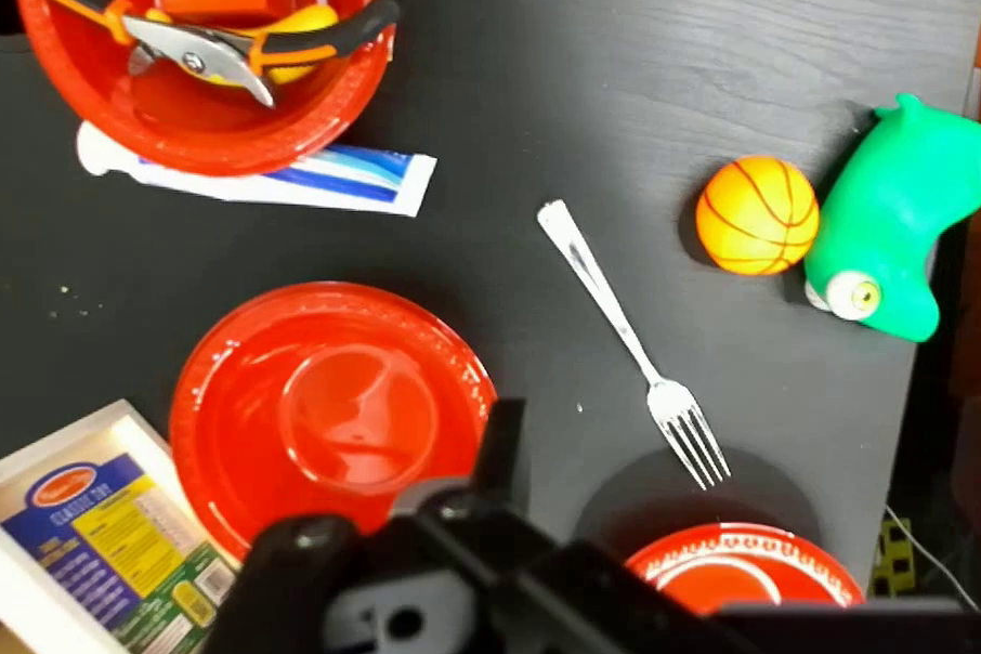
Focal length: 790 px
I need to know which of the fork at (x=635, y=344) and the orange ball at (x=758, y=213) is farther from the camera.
The fork.
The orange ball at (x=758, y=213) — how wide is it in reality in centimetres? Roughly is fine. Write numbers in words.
Six centimetres.
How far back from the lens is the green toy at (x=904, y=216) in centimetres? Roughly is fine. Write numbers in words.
Forty centimetres.
